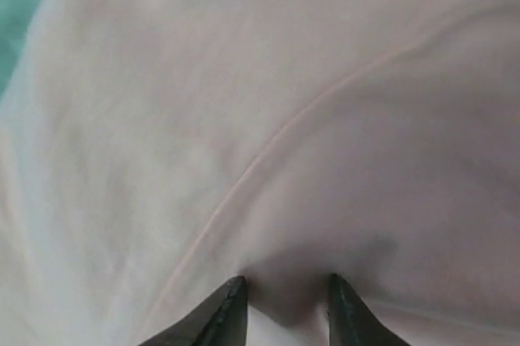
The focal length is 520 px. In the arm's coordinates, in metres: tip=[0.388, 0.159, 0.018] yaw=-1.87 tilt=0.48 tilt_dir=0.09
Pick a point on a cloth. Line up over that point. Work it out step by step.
Cloth: pixel (443, 111)
Going straight down, the gripper lands at: (287, 288)
Gap right in the image ~ 0.039 m
Gap up in the image ~ 0.053 m
Image right, in the arm's axes = (cos(yaw), sin(yaw)) = (cos(-1.87), sin(-1.87)) = (-0.295, -0.956)
Image up, in the arm's axes = (-sin(yaw), cos(yaw)) = (0.956, -0.295)
Move = gap right * image right + gap up * image up = 0.039 * (-0.295, -0.956) + 0.053 * (0.956, -0.295) = (0.039, -0.053) m
New position = tip + move = (0.388, 0.159) + (0.039, -0.053) = (0.427, 0.106) m
Distance to move = sqrt(0.039**2 + (-0.053)**2) = 0.066 m
Lined up already (within 0.02 m)? 0.066 >= 0.02, so no
